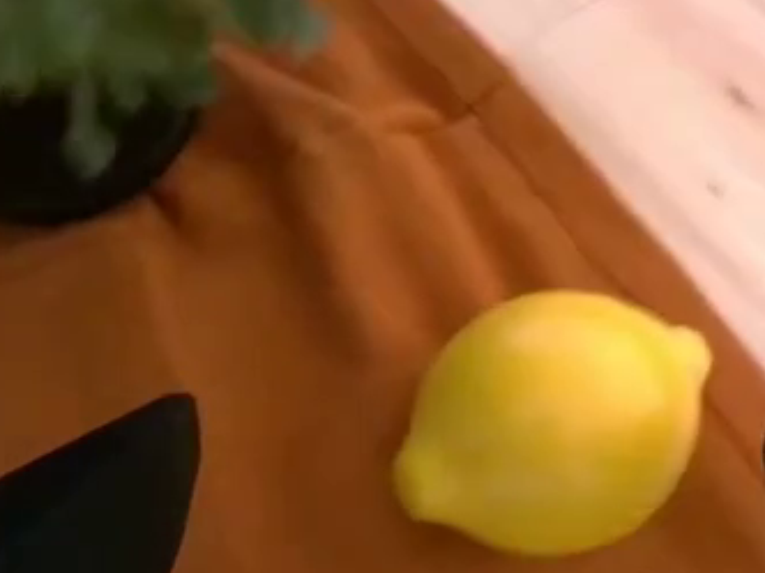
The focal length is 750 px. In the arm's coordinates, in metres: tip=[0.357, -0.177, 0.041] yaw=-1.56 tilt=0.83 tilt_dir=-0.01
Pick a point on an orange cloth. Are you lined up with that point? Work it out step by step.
Orange cloth: at (296, 344)
Going straight down, the gripper lands at: (468, 450)
Offset right in the picture ≈ -0.032 m
Offset up in the picture ≈ 0.027 m
Picture right, in the arm's axes = (cos(yaw), sin(yaw)) = (cos(-1.56), sin(-1.56)) = (0.011, -1.000)
Picture up, in the arm's axes = (-sin(yaw), cos(yaw)) = (1.000, 0.011)
Move = offset right × picture right + offset up × picture up = -0.032 × (0.011, -1.000) + 0.027 × (1.000, 0.011) = (0.027, 0.032) m
New position = tip + move = (0.357, -0.177) + (0.027, 0.032) = (0.384, -0.145) m
Length of the move = √(0.027² + 0.032²) = 0.042 m
Lined up (within 0.02 m)? 0.042 ≥ 0.02, so no
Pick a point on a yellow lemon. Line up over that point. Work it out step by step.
Yellow lemon: at (551, 419)
Going straight down, the gripper lands at: (468, 450)
Offset right in the picture ≈ 0.013 m
Offset up in the picture ≈ 0.004 m
Picture right, in the arm's axes = (cos(yaw), sin(yaw)) = (cos(-1.56), sin(-1.56)) = (0.011, -1.000)
Picture up, in the arm's axes = (-sin(yaw), cos(yaw)) = (1.000, 0.011)
Move = offset right × picture right + offset up × picture up = 0.013 × (0.011, -1.000) + 0.004 × (1.000, 0.011) = (0.004, -0.013) m
New position = tip + move = (0.357, -0.177) + (0.004, -0.013) = (0.361, -0.190) m
Length of the move = √(0.004² + (-0.013)²) = 0.014 m
Already lined up (within 0.02 m)? 0.014 < 0.02, so yes
